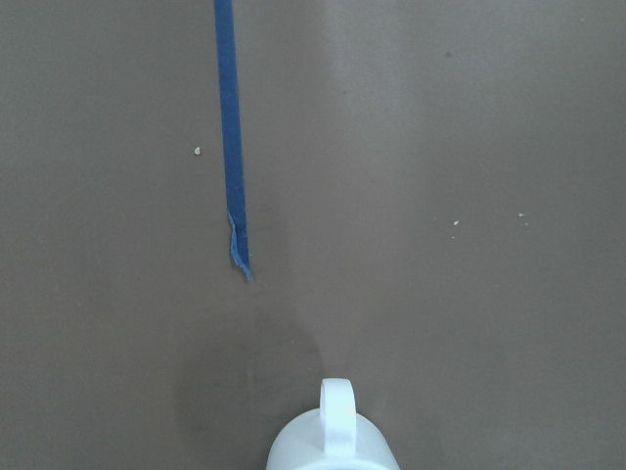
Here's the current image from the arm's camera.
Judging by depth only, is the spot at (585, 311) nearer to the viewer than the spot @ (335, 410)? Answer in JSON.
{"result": false}

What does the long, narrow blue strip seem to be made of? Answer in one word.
Tape

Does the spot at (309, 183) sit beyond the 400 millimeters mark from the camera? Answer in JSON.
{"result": false}

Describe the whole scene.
A plain, dark grey-brown surface fills the view, with a blue strip running down from the top edge to a ragged end and a few small pale specks scattered about. At the bottom edge, a smooth white rounded object with an upright tab is partly in view.

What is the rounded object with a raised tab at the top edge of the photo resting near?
The rounded object with a raised tab is at the bottom edge of the photo, not the top.

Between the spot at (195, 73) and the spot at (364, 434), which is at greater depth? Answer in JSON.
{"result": "spot at (195, 73)"}

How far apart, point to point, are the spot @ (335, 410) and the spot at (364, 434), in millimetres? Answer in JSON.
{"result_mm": 29}

